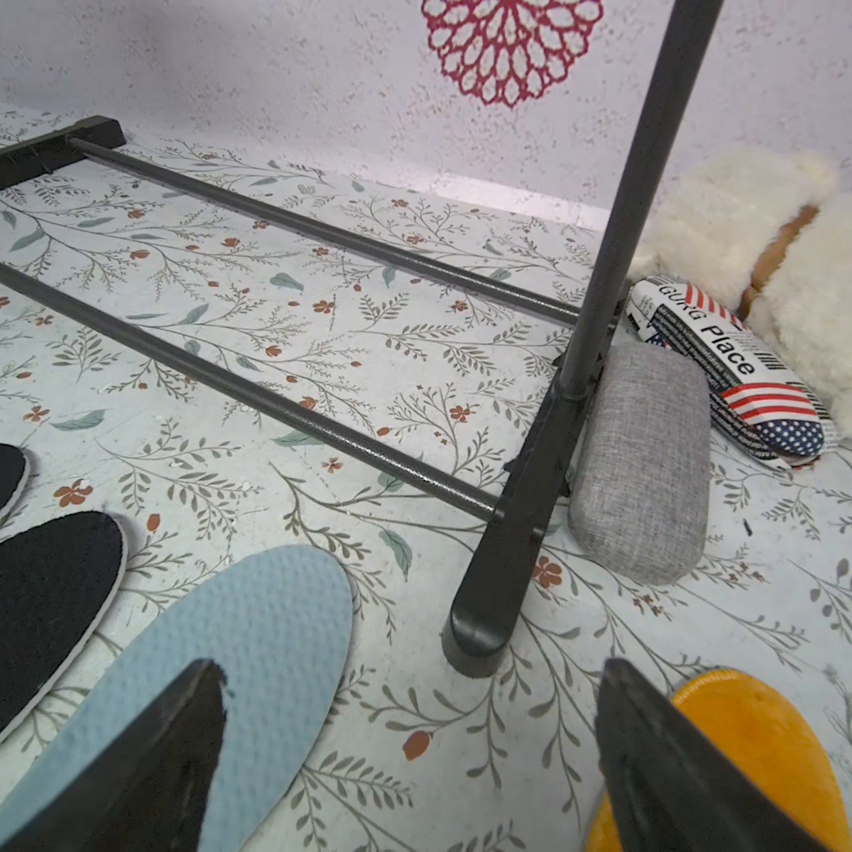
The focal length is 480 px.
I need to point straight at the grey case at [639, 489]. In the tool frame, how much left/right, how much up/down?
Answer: right by 10.9 cm, down by 4.3 cm
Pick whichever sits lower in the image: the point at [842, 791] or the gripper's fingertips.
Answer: the point at [842, 791]
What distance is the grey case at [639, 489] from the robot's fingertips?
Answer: roughly 17.3 cm
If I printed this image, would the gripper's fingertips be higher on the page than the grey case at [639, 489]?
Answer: no
